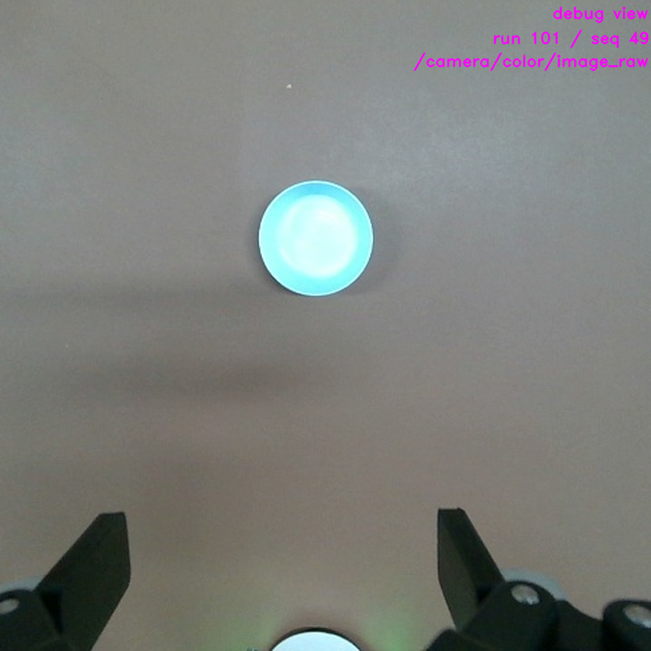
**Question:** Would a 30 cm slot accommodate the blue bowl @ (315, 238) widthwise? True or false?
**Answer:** true

